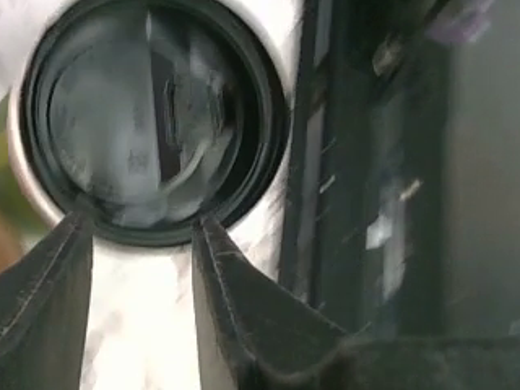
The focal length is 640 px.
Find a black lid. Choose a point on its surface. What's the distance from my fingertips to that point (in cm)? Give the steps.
Where the fingertips would meet: at (141, 231), depth ≈ 14.9 cm
Black lid: at (155, 106), depth ≈ 22.2 cm
Forward = object depth − fingertip depth = 22.2 − 14.9 = 7.3 cm
Right of the fingertips ≈ 0.2 cm
Down from the fingertips ≈ -3.4 cm
Distance = √(forward² + right² + down²) = √(7.3² + 0.2² + (-3.4)²) = 8.1 cm
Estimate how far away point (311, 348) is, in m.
0.074
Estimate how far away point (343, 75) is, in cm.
44.1
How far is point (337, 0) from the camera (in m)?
0.452
